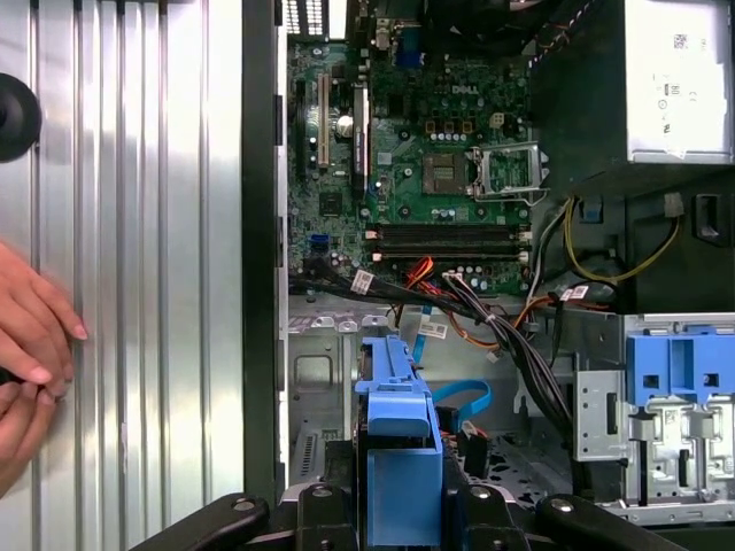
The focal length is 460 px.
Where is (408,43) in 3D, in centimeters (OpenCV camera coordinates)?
(4.0, -21.9, 41.8)

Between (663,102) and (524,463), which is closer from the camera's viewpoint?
(663,102)

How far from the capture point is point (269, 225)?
275 mm

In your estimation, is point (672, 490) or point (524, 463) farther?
point (524, 463)

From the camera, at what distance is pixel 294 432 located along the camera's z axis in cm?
44.0

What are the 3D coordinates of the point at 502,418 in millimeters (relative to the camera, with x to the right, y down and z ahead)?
(140, 141, 463)

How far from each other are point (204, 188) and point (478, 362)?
1.053 ft

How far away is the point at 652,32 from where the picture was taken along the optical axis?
0.32 metres

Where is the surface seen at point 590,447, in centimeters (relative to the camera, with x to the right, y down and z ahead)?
(15.1, 11.2, 30.3)

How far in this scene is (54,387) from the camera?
40.5 centimetres

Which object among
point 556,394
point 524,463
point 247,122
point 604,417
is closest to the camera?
point 247,122

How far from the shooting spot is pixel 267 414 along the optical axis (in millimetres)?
273

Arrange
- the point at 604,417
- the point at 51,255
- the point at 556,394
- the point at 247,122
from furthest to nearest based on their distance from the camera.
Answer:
the point at 51,255, the point at 556,394, the point at 604,417, the point at 247,122

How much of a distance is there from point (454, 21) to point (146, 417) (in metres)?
0.45

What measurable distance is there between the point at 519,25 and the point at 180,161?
1.084ft

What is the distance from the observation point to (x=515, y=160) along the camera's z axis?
448 mm

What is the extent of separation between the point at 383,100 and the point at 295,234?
15.5 centimetres

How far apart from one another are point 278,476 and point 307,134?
0.977ft

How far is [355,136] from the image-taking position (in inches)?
14.42

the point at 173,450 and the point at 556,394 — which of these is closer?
the point at 556,394

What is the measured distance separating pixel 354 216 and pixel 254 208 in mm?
172

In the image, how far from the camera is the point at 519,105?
44.9cm

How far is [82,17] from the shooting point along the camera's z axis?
0.44 meters
